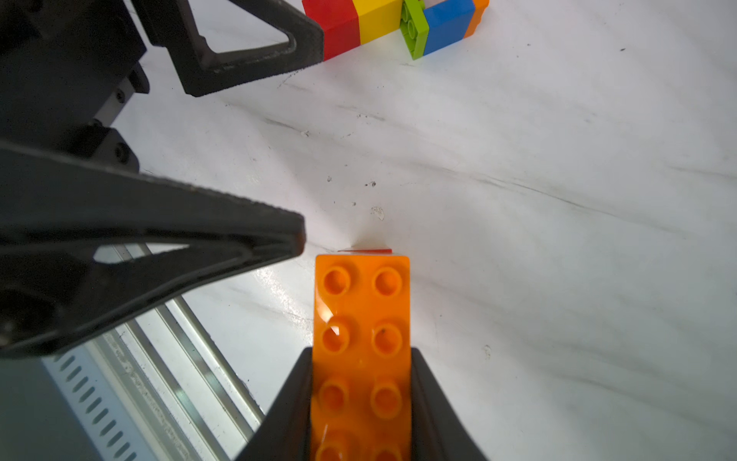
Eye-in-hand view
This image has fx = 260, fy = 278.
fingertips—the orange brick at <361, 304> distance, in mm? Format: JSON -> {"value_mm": 31}
